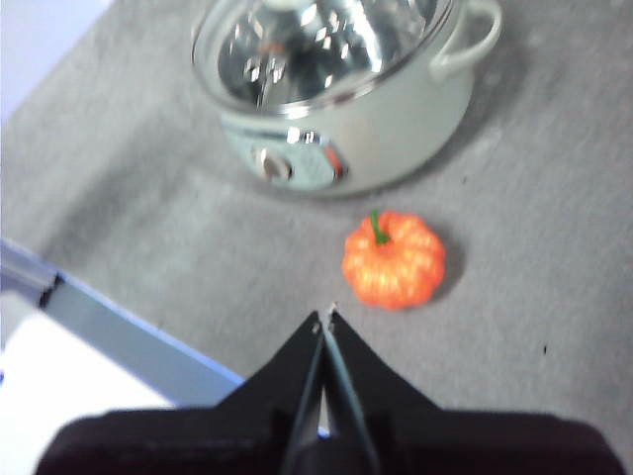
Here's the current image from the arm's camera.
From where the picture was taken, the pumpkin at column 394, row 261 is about 341 mm away.
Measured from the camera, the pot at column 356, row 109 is 332 mm away.
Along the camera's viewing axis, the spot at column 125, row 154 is 603 mm out.
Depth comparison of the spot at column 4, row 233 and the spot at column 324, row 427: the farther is the spot at column 4, row 233.
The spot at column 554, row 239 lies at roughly 359 mm from the camera.
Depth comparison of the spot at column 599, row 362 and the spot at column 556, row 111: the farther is the spot at column 556, row 111.
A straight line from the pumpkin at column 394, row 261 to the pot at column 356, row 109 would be 118 mm long.
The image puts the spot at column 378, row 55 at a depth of 503 mm.
